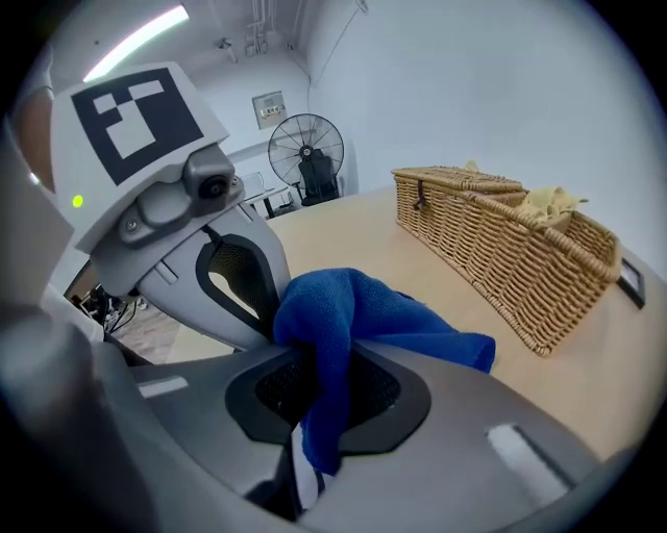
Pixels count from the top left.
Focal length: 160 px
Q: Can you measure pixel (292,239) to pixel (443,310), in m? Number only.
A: 0.294
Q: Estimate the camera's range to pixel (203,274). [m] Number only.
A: 0.074
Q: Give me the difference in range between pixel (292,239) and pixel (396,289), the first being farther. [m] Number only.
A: 0.168
